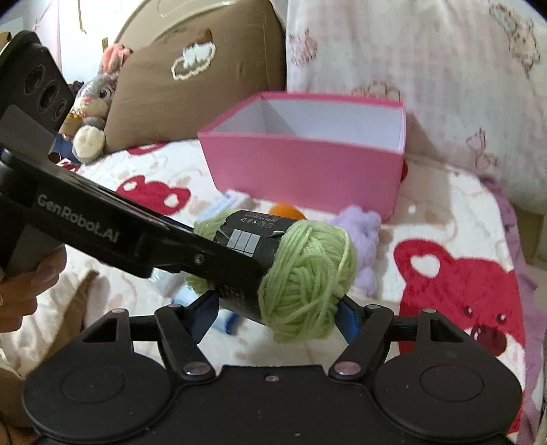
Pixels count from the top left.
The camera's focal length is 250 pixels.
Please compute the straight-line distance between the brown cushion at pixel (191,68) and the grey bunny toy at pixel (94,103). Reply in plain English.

Around 0.467 metres.

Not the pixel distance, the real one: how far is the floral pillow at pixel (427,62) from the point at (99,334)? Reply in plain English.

roughly 0.505 metres

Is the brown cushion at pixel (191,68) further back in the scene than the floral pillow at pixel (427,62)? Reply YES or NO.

YES

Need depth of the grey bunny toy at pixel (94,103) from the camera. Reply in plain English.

About 0.637 metres.

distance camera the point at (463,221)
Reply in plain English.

Somewhere near 0.279 metres.

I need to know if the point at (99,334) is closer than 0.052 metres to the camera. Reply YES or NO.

NO

